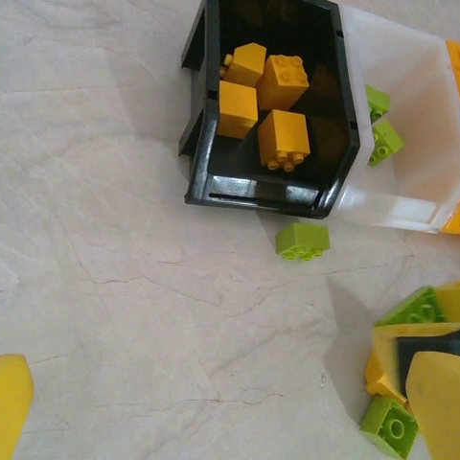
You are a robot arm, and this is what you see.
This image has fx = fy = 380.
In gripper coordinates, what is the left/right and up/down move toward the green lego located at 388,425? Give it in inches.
You'd move 5.1 in right and 7.3 in down.
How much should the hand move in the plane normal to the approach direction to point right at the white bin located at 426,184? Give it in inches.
Move 7.8 in right and 1.7 in down.
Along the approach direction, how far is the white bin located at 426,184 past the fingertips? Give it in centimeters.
The white bin located at 426,184 is 26.8 cm ahead.
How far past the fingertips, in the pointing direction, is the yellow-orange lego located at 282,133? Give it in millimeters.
249 mm ahead.
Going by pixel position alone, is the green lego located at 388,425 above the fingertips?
No.
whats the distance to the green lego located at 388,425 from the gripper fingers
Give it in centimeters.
My estimate: 25.6 cm.
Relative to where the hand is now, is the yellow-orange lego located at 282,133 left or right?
Right, judging by the image.
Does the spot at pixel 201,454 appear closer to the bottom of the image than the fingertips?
Yes.
